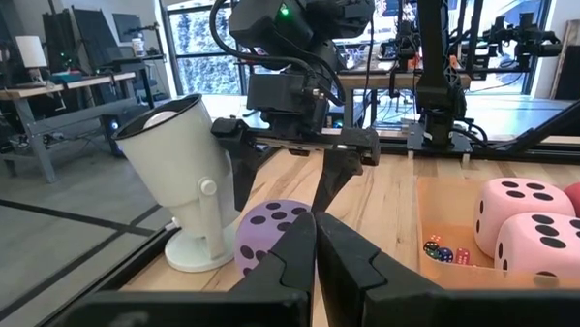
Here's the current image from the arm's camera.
Input: I'd like the distance from the camera to point (100, 31). In m, please.
Output: 3.51
Input: how far is it point (577, 173) to point (81, 277)
In m, please.
Output: 2.03
Input: What depth does the camera see point (81, 277) at? In m, please.
Output: 1.63
Input: distance point (193, 219) and point (377, 117)
In m, please.
Output: 2.86
Input: What is the true 3D distance from point (32, 134) to point (100, 31)? In m, please.
Output: 1.46
Input: Between point (577, 173) and point (377, 117), which is at greater depth?
Output: point (377, 117)
Input: I'd like the distance from the camera to point (32, 134). In m, please.
Output: 2.74
